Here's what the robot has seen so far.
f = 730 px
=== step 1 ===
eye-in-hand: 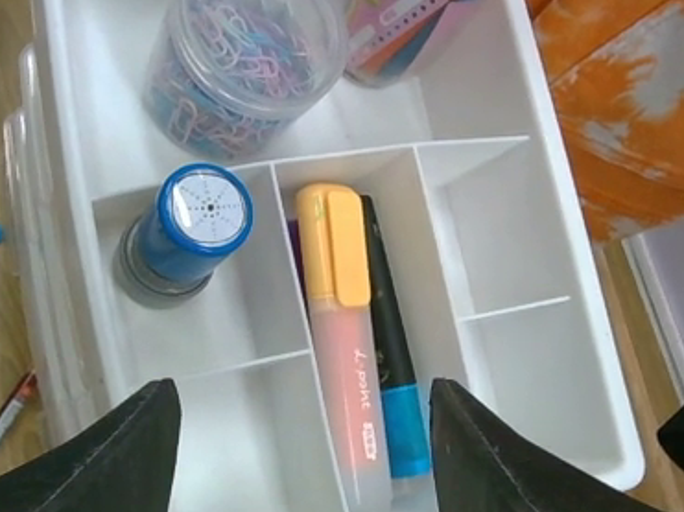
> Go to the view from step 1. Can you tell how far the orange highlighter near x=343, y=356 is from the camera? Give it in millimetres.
245
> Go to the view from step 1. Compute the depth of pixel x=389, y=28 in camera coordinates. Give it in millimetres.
278
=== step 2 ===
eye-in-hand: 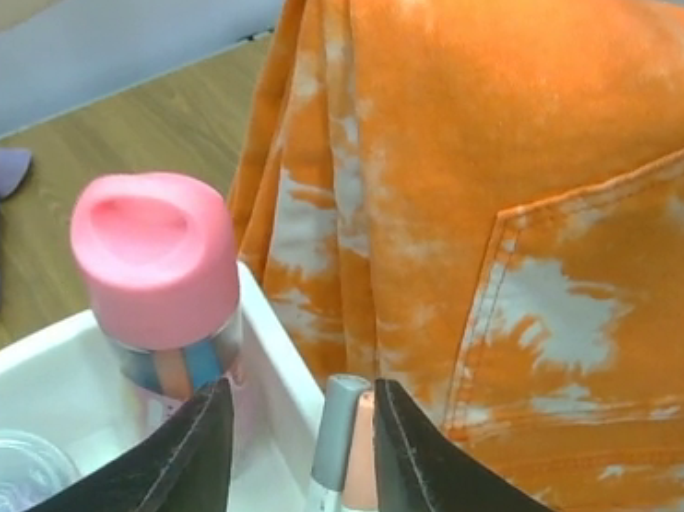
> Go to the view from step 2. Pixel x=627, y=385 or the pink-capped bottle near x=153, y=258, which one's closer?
pink-capped bottle near x=153, y=258
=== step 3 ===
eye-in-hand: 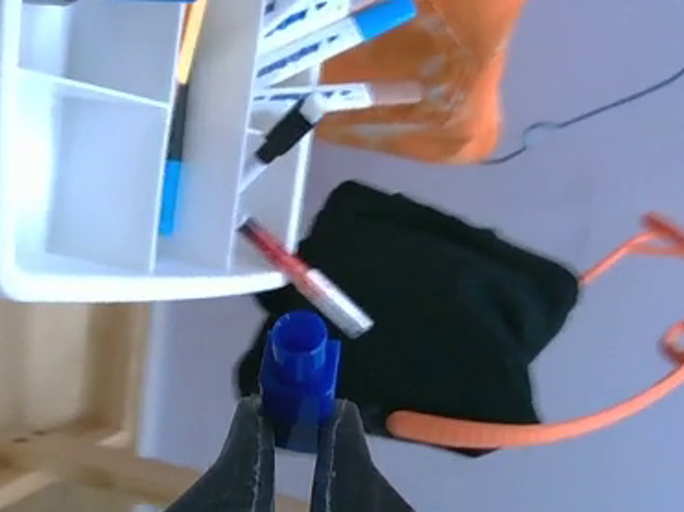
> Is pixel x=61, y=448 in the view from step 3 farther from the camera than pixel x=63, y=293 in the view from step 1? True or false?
True.
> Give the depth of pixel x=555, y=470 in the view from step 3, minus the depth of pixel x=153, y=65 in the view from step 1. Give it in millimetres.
448
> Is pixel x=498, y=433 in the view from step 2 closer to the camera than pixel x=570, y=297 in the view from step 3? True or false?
True.
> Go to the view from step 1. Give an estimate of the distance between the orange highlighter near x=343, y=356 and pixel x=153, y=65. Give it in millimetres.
121
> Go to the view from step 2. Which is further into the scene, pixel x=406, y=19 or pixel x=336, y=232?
pixel x=336, y=232
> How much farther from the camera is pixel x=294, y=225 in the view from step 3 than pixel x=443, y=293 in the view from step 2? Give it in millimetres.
101
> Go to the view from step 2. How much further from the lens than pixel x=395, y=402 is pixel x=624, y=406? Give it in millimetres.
196
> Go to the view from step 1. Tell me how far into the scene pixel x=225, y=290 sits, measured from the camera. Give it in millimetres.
266
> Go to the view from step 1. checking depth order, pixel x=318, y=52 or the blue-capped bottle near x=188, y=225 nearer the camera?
blue-capped bottle near x=188, y=225
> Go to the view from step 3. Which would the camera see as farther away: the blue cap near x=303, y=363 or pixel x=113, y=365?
pixel x=113, y=365
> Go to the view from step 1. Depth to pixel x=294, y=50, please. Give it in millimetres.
252
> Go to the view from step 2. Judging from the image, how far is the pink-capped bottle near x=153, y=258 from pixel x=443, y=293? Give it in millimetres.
119
